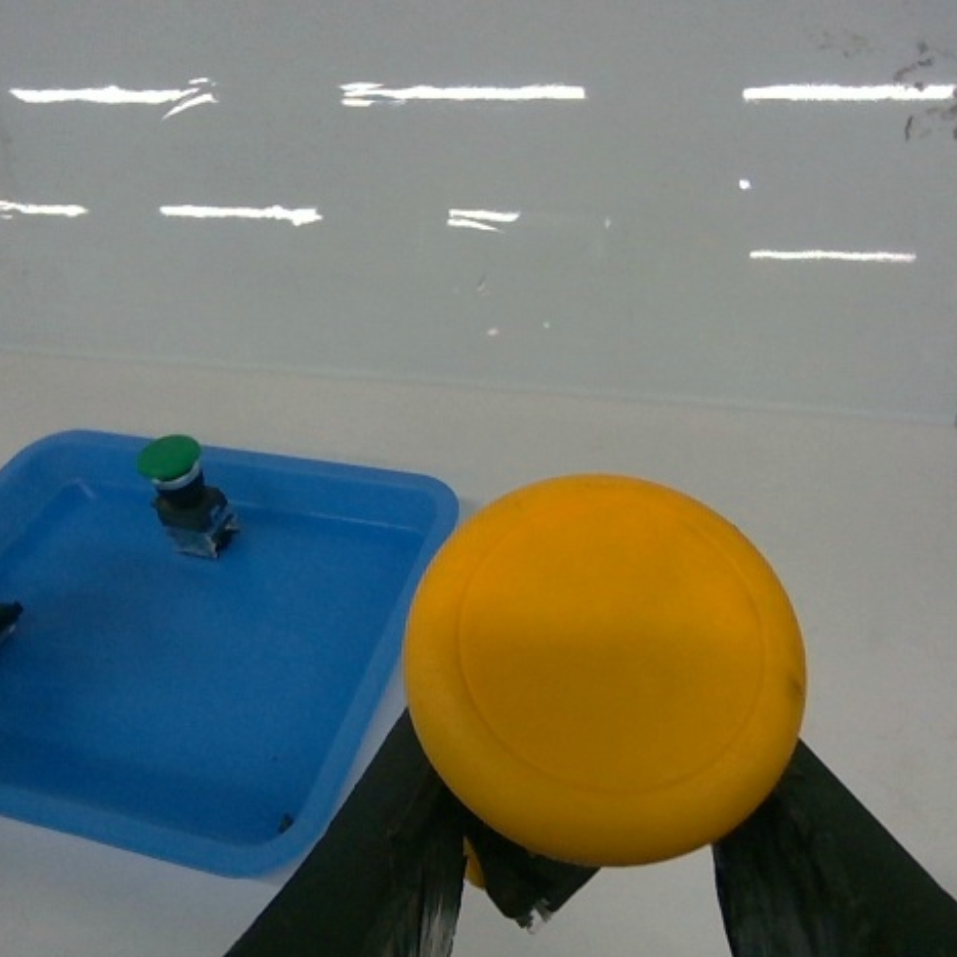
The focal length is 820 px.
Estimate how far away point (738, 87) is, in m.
0.543
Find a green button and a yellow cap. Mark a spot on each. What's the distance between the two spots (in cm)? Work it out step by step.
Green button: pixel (169, 460), depth: about 47.6 cm
Yellow cap: pixel (605, 646), depth: about 7.2 cm
Gap in the image plane: about 20.9 cm
Depth gap = 47.6 - 7.2 = 40.4 cm
Straight-line distance = sqrt(gap in the image plane^2 + depth gap^2) = sqrt(20.9^2 + 40.4^2) = 45.5 cm
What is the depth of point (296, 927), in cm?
6.2
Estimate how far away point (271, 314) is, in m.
0.680
